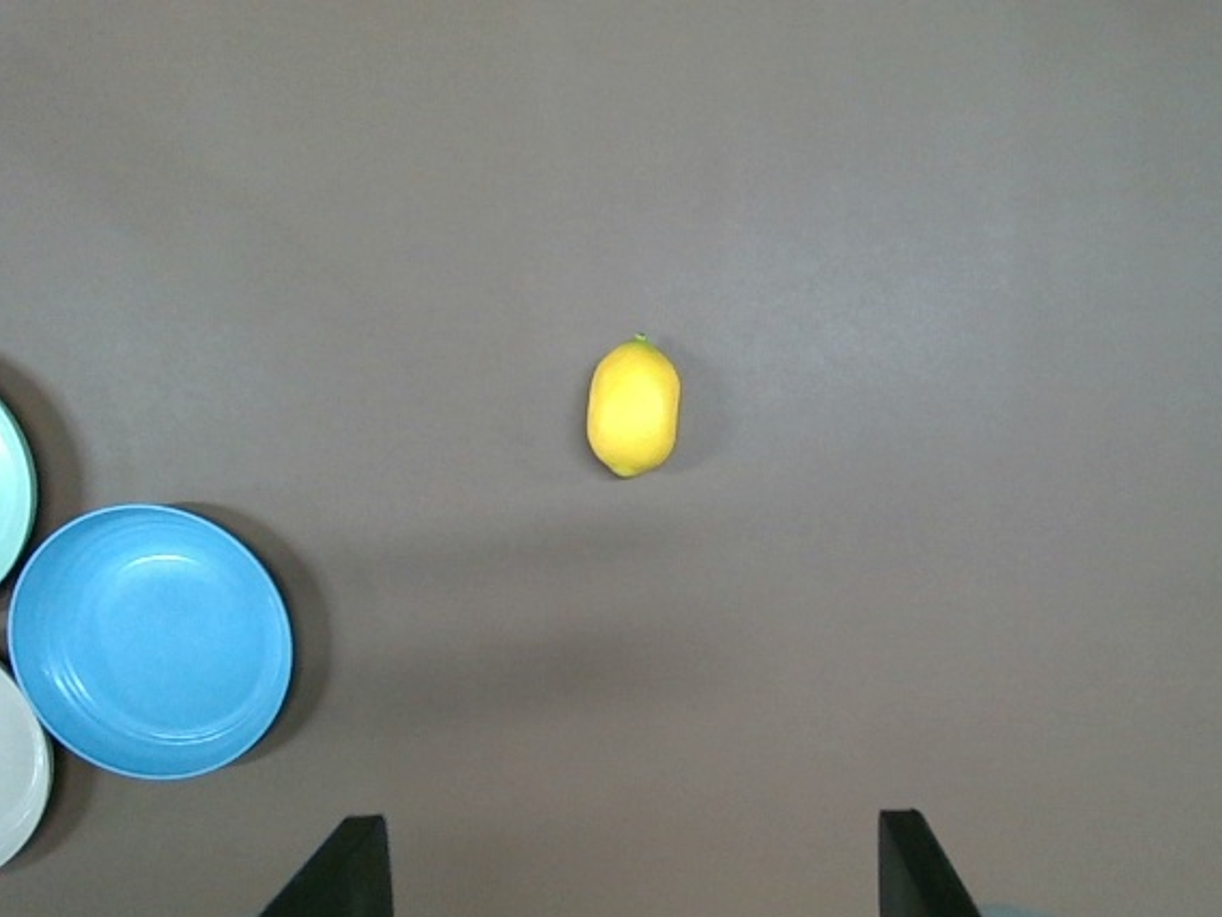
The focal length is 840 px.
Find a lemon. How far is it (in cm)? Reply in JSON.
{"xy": [635, 386], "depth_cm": 51.9}
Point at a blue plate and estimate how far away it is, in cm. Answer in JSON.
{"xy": [149, 623], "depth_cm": 58.9}
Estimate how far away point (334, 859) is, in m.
0.129
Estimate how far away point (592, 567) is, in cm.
59.2
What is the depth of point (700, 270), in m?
0.566
